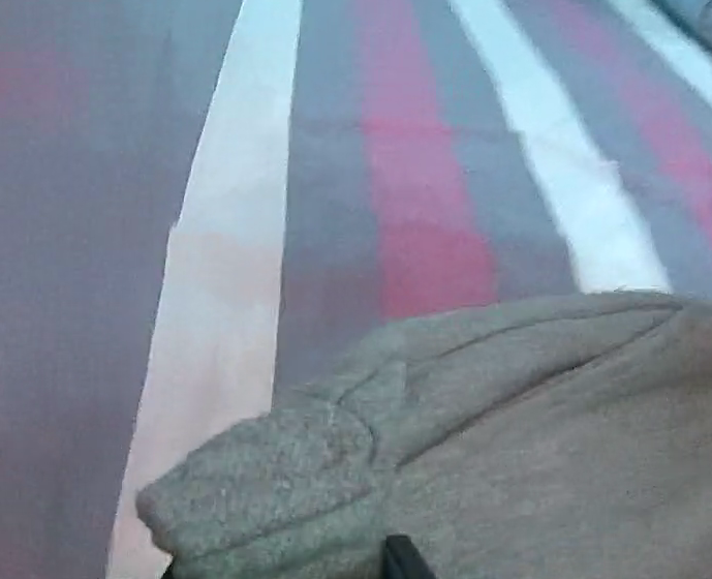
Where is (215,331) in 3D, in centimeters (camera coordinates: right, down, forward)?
(-6.1, 1.8, 33.0)

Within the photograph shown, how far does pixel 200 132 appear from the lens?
0.467 meters

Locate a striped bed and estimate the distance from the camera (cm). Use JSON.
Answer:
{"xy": [72, 250], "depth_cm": 36.4}

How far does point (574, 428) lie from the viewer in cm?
24.5

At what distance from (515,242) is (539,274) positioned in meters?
0.028

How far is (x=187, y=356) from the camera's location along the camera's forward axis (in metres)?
0.316

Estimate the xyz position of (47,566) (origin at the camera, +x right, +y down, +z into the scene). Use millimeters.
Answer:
(-104, 92, 231)

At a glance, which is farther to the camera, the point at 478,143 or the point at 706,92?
the point at 706,92

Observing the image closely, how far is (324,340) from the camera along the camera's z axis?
0.334 meters

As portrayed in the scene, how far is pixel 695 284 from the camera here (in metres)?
0.403

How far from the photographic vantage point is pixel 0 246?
361 millimetres

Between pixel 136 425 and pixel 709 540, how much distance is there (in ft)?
0.705

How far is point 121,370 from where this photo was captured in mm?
306

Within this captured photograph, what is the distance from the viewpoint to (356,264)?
14.86 inches

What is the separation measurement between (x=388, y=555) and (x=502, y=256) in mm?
287

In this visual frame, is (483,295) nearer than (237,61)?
Yes

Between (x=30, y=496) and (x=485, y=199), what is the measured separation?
0.298 metres

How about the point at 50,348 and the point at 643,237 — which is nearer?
the point at 50,348
